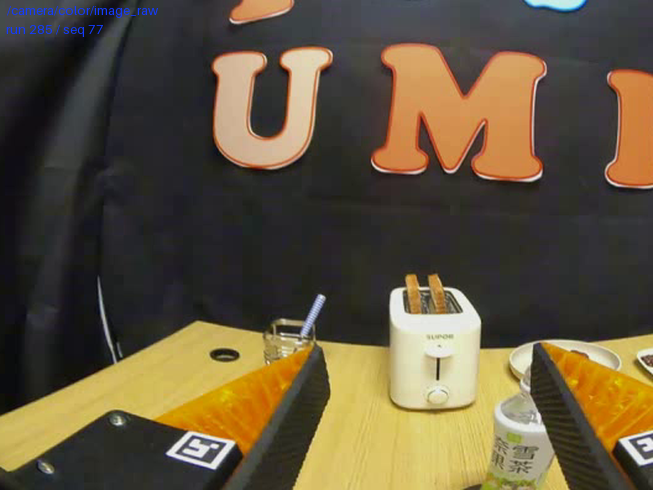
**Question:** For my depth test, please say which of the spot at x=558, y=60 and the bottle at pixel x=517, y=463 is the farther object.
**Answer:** The spot at x=558, y=60

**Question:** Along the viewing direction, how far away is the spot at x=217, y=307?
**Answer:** 90.9 cm

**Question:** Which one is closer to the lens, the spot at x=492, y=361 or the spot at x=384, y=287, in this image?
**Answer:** The spot at x=492, y=361

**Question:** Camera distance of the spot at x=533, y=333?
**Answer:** 73.8 cm

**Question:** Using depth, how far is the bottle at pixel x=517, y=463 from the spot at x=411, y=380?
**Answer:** 24.0 cm

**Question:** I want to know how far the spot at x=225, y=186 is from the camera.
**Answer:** 86.3 cm

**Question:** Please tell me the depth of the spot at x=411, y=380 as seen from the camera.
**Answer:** 47.9 cm

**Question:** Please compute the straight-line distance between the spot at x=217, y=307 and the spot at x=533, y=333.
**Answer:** 68.7 cm

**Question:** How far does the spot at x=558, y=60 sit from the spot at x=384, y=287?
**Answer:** 66.1 cm

